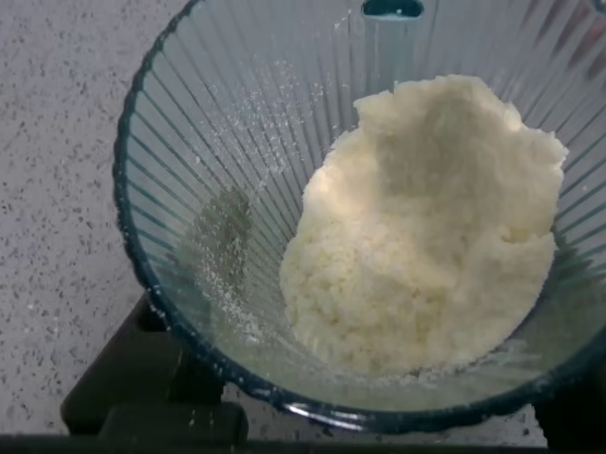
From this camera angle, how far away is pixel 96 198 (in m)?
0.23

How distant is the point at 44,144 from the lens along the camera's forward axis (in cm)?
25.2

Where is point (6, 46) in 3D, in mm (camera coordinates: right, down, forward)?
(-200, -123, 288)

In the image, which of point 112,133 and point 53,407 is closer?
point 53,407

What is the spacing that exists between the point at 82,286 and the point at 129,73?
0.434 feet

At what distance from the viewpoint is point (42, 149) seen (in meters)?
0.25

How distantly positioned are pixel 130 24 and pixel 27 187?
12.3 centimetres

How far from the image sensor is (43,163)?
0.811 ft

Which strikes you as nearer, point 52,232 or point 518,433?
point 518,433

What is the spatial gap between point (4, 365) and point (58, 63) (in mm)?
185

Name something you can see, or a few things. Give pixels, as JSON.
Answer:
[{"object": "ribbed pale green-blue cup", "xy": [200, 164]}]

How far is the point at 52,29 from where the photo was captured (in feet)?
0.94

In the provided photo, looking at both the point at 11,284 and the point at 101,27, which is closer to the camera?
the point at 11,284

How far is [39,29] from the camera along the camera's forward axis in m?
0.29

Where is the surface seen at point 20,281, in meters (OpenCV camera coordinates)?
(-0.147, 0.029, 0.223)

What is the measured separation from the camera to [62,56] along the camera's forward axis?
0.28 m

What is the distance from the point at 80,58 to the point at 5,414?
0.21m

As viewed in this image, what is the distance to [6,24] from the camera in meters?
0.30
